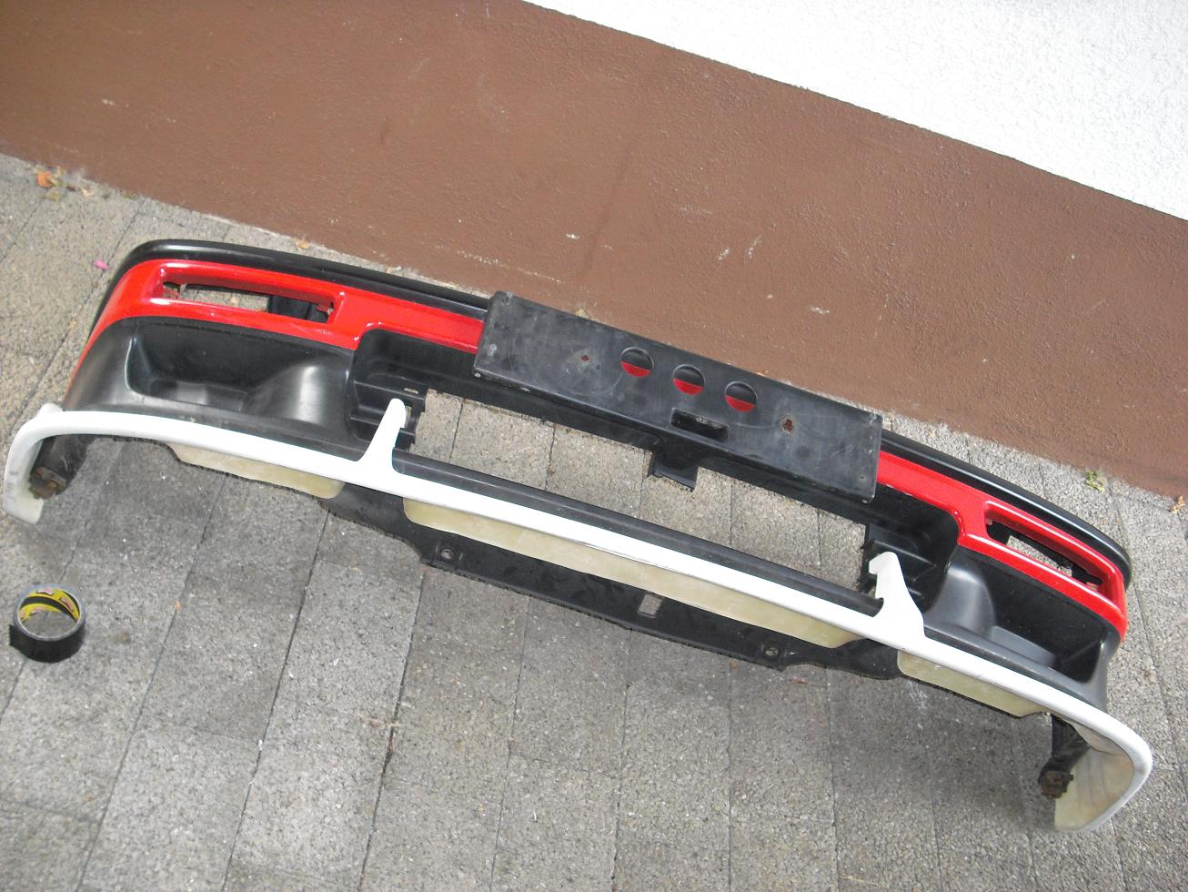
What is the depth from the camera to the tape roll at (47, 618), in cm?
168.1
